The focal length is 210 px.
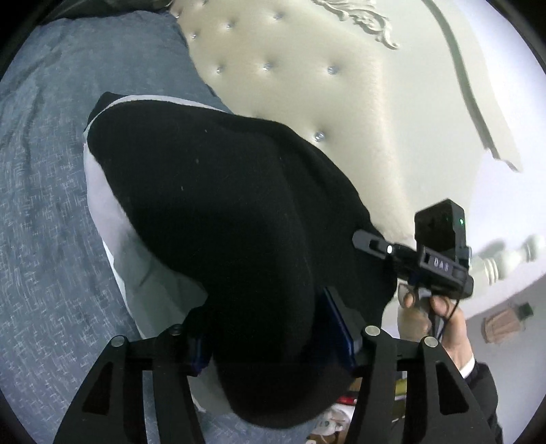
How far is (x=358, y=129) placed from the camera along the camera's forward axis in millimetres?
318

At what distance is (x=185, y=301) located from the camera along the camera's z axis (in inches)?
4.55

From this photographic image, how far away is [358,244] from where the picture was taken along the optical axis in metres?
0.19

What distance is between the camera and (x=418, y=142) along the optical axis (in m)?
0.28

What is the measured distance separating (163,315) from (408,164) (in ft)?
1.34

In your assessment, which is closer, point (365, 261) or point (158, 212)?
point (158, 212)

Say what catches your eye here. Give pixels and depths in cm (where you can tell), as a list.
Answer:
- blue bed (44, 204)
- cream tufted headboard (307, 95): 33.3 cm

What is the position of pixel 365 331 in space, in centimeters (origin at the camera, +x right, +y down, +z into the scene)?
(3.7, 4.0, 7.2)

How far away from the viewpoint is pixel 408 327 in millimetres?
205

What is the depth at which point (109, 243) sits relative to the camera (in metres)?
0.13

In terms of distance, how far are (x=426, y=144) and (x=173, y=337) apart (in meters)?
0.42

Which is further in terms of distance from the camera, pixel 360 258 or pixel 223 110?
pixel 223 110

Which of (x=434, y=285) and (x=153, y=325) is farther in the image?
(x=434, y=285)

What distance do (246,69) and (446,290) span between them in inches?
20.82

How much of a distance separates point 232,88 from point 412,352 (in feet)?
1.73

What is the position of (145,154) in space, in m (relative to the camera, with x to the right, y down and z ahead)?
(-0.086, -0.051, 0.114)

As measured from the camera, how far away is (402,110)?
0.900 feet

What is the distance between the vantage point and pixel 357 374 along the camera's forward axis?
62 millimetres
